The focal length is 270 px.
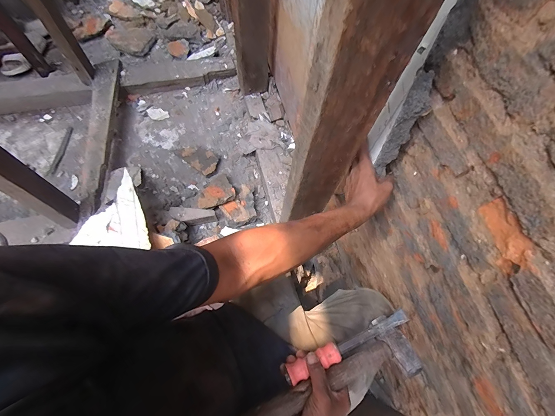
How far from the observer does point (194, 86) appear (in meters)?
1.242

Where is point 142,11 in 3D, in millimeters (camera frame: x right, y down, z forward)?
(-718, -1044, 1429)

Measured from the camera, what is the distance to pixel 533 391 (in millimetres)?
344

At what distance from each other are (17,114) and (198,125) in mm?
768

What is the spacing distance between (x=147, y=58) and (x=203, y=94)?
1.173 ft

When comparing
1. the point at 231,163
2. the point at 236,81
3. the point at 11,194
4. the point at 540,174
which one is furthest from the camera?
the point at 236,81

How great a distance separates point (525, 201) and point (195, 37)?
1.501 metres

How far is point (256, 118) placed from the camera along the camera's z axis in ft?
3.781

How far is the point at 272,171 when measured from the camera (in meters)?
1.000

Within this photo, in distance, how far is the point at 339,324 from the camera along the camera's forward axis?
524 millimetres

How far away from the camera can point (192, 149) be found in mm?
1075

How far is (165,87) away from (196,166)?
0.468 metres

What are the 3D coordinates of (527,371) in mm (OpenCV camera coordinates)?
(325, 212, 349)

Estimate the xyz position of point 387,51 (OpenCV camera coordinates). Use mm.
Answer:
(115, -164, 281)

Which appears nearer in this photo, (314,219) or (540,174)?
(540,174)

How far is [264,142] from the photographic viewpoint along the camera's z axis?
104.2 cm

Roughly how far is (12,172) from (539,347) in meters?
1.045

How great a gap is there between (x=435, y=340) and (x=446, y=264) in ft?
0.587

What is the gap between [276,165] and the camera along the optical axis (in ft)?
3.322

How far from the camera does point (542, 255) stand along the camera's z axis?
0.306m

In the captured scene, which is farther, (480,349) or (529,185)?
(480,349)

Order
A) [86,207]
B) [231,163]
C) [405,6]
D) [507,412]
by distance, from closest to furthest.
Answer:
1. [405,6]
2. [507,412]
3. [86,207]
4. [231,163]
